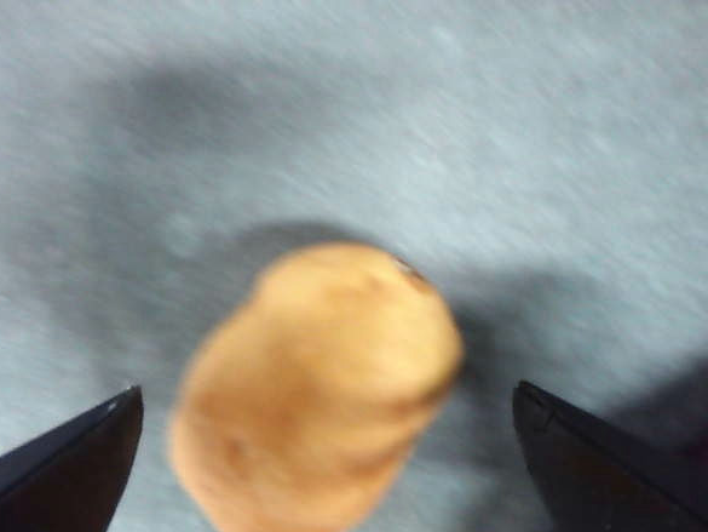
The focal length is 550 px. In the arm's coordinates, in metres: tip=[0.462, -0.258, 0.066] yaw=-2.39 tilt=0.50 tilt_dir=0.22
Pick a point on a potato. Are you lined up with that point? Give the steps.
Potato: at (314, 399)
Going straight down, the gripper lands at: (329, 402)
Error right in the picture ~ -0.003 m
Error up in the picture ~ 0.001 m
Picture right, in the arm's axes = (cos(yaw), sin(yaw)) = (cos(-2.39), sin(-2.39)) = (-0.731, -0.683)
Picture up, in the arm's axes = (-sin(yaw), cos(yaw)) = (0.683, -0.731)
Move = error right * picture right + error up * picture up = -0.003 * (-0.731, -0.683) + 0.001 * (0.683, -0.731) = (0.003, 0.001) m
New position = tip + move = (0.462, -0.258) + (0.003, 0.001) = (0.465, -0.257) m
Length of the move = sqrt(0.003**2 + 0.001**2) = 0.003 m
Lined up (within 0.02 m)? 0.003 < 0.02, so yes
